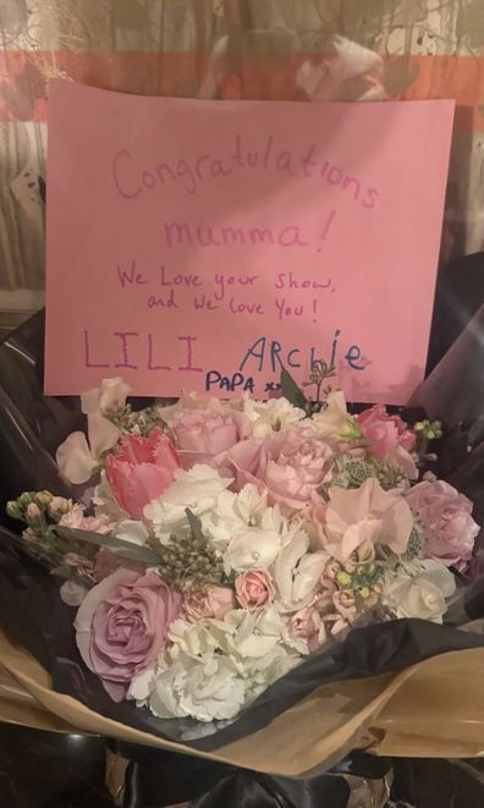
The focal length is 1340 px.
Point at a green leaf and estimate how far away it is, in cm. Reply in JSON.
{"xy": [110, 544], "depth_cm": 83.0}
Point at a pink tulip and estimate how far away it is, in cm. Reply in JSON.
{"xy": [141, 470], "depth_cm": 85.3}
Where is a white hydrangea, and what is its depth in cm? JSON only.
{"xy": [218, 665], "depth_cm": 80.3}
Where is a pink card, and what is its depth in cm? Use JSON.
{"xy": [240, 242], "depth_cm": 103.0}
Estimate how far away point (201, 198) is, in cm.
102.8
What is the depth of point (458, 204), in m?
1.046
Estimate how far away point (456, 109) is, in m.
1.012
